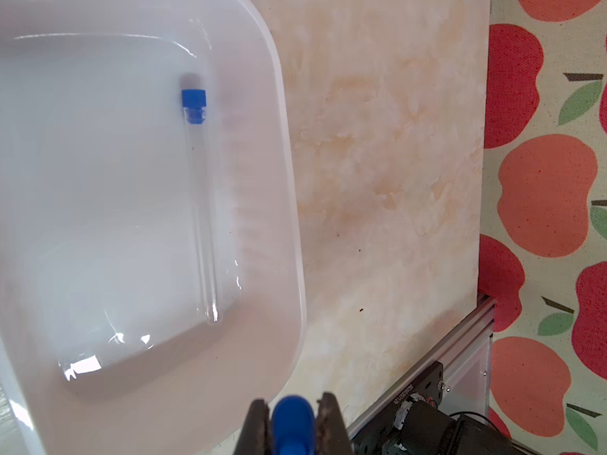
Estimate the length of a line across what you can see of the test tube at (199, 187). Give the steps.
True size ≈ 16.0 cm
Opposite edges: (193, 89), (209, 322)
Size in pixels = √((209 − 193)² + (322 − 89)²) = 234 px
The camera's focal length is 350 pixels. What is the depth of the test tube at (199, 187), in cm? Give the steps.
Depth = focal length × true size / size in pixels = 350 × 16.0 / 234 = 23.9 cm
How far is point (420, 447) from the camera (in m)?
0.44
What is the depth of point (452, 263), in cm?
53.5
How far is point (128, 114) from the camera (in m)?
0.21
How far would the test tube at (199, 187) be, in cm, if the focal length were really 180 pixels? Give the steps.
Depth = focal length × true size / size in pixels = 180 × 16.0 / 234 = 12.3 cm
